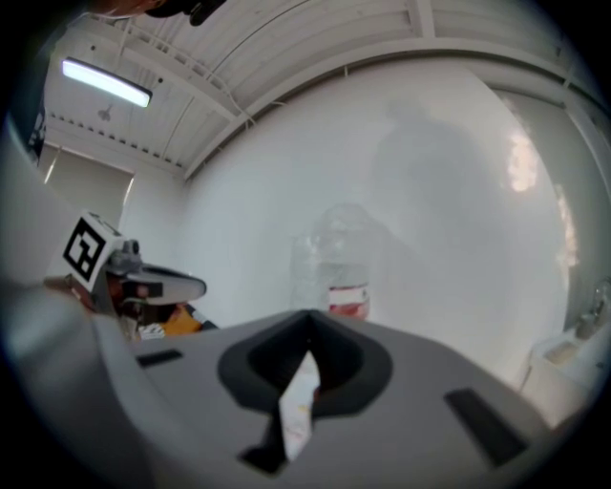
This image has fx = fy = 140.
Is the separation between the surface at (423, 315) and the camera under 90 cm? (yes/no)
yes
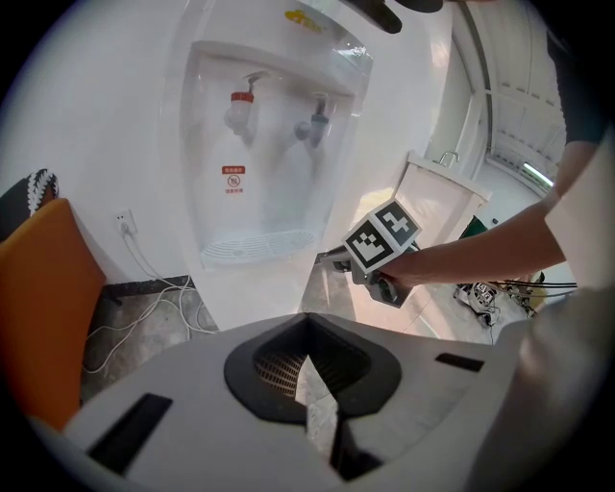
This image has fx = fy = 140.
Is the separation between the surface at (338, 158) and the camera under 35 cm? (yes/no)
yes
